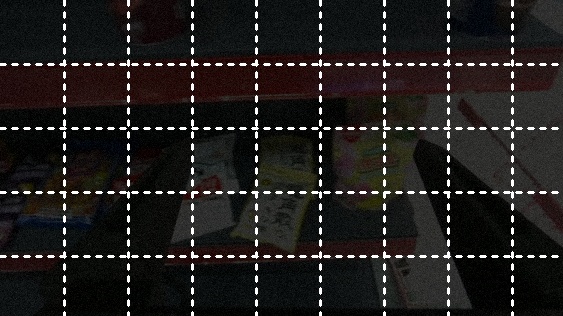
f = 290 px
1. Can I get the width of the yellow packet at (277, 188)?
The width across the yellow packet at (277, 188) works out to 4.8 in.
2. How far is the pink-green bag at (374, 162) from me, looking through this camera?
The camera's distance to the pink-green bag at (374, 162) comes out to 21.2 in.
